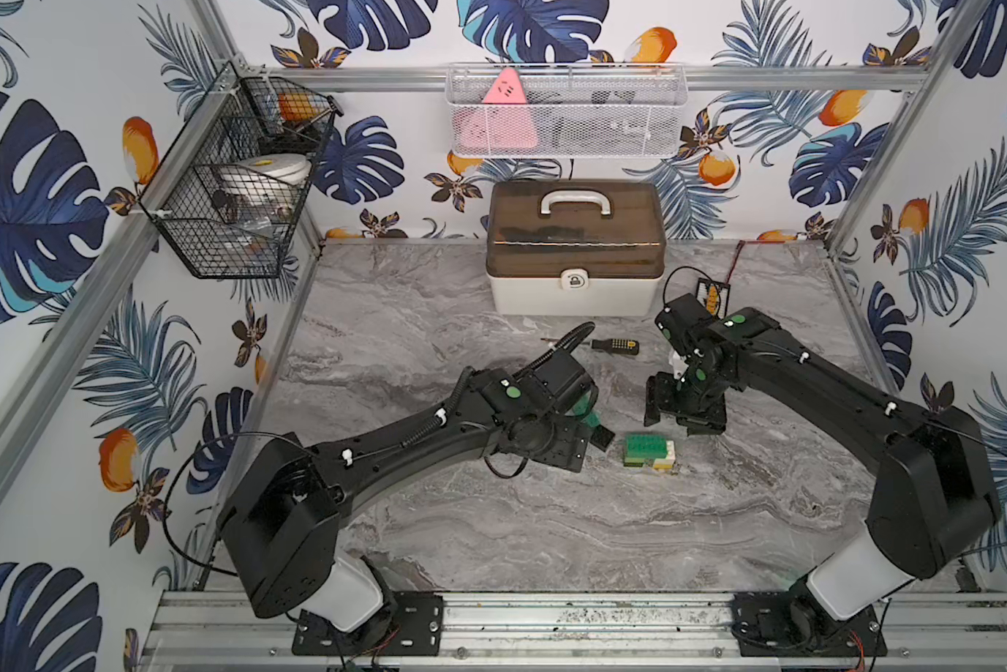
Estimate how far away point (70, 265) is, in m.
0.63
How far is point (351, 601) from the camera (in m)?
0.60
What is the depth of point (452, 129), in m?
0.97
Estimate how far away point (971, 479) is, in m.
0.46
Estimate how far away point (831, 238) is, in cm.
125.5
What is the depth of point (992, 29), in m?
0.83
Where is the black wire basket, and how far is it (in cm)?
(233, 193), 82.1 cm
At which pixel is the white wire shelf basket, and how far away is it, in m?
(571, 110), 0.954 m
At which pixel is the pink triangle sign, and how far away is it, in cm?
(503, 114), 94.6 cm
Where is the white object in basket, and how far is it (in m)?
(278, 172), 0.819 m
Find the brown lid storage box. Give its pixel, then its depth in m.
(553, 248), 0.945 m
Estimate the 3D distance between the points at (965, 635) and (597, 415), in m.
0.60
